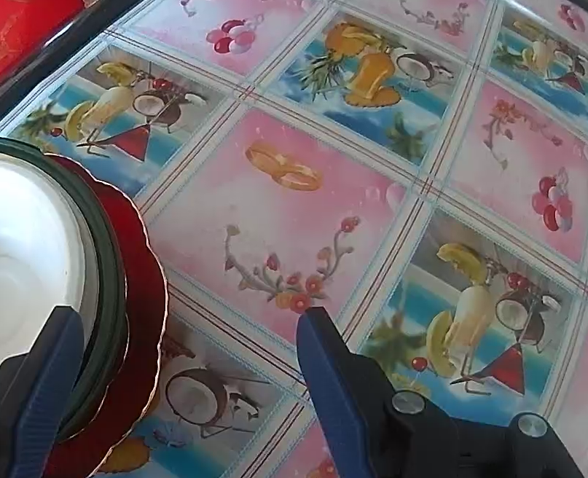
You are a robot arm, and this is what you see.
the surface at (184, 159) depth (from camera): 28.7 centimeters
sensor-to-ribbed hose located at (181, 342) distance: not found
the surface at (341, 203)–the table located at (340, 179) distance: 1.8 centimeters
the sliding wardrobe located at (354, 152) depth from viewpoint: can't see any sliding wardrobe
